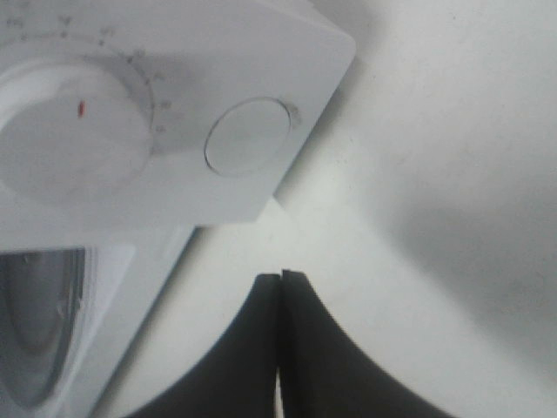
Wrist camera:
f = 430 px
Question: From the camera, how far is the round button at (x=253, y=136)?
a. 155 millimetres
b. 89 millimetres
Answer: a

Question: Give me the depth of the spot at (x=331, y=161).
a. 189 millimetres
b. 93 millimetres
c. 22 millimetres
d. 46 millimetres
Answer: a

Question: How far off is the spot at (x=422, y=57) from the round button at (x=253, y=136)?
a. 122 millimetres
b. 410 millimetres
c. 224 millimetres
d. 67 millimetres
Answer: d

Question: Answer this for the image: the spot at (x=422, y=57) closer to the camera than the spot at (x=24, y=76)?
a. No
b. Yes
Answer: a

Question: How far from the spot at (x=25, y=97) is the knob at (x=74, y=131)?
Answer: 12 millimetres

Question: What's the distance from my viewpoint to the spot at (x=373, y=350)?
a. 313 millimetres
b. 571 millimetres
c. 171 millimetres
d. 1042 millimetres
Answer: c

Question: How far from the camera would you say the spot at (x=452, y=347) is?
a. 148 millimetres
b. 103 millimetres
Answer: a

